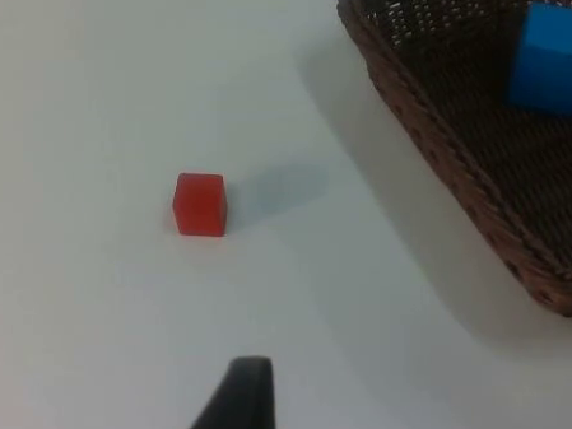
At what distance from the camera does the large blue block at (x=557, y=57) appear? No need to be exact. 20 inches
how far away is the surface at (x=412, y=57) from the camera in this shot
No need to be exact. 23 inches
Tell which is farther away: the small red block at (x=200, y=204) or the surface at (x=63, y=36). the surface at (x=63, y=36)
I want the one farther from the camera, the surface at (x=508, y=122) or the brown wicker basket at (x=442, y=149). the surface at (x=508, y=122)
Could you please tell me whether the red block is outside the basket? Yes, the red block is outside the basket.
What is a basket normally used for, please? Holding or carrying things.
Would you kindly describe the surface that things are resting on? They are resting on a plain, smooth, white surface.
